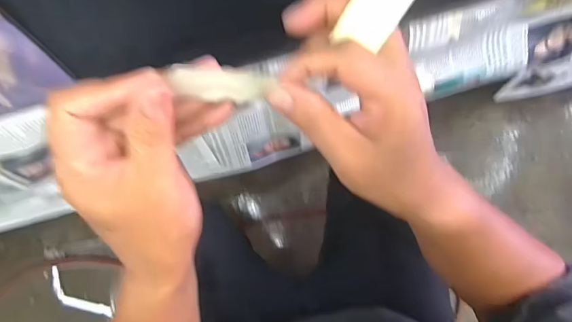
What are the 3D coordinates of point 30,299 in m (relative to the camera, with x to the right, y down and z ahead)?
(-0.614, 0.334, 0.932)

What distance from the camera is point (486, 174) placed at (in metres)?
1.025

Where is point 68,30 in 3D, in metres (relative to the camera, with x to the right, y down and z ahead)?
(-0.165, -0.099, 0.294)

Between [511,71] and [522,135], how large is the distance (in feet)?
1.264

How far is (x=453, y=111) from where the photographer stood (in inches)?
39.92

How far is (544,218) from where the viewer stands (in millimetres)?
993

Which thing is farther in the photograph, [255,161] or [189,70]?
[255,161]

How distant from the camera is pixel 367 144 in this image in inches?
8.70

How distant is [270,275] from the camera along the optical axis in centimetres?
59.9

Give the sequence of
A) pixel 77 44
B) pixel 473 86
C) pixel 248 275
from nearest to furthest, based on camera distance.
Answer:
pixel 77 44
pixel 248 275
pixel 473 86

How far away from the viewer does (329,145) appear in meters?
0.228

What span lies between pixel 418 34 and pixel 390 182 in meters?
0.363

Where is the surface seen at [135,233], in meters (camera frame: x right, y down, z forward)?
(-0.081, 0.039, 0.209)

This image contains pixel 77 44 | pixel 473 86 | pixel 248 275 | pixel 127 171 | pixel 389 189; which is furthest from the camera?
pixel 473 86

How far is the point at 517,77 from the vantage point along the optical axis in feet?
2.398

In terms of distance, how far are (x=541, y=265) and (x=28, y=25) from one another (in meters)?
0.455

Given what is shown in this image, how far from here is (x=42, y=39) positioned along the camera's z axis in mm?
294

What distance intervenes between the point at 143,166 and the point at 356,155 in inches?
4.63

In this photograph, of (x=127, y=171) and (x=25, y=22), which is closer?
(x=127, y=171)

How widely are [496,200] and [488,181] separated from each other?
0.178 ft

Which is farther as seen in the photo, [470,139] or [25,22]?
[470,139]

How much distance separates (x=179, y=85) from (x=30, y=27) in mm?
161

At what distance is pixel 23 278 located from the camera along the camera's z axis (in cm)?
93.8
